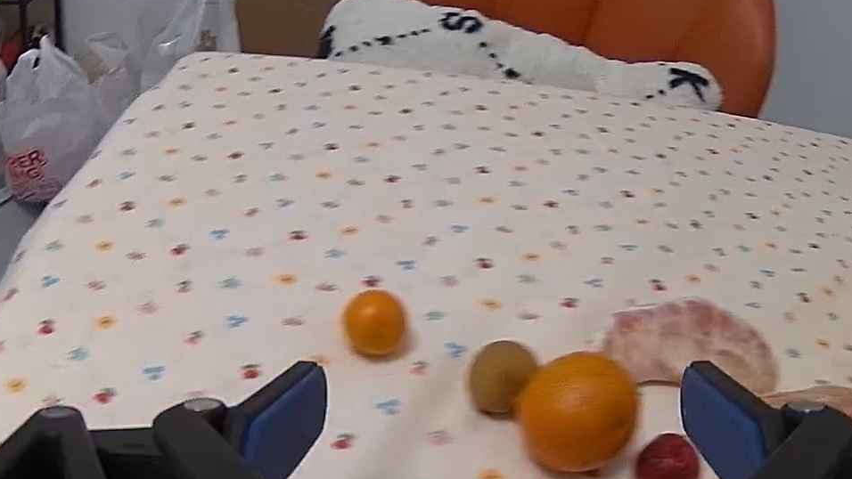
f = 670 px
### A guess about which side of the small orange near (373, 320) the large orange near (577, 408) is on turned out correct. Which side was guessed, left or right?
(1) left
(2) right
(2)

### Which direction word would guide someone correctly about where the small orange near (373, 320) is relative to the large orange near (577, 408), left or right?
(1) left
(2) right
(1)

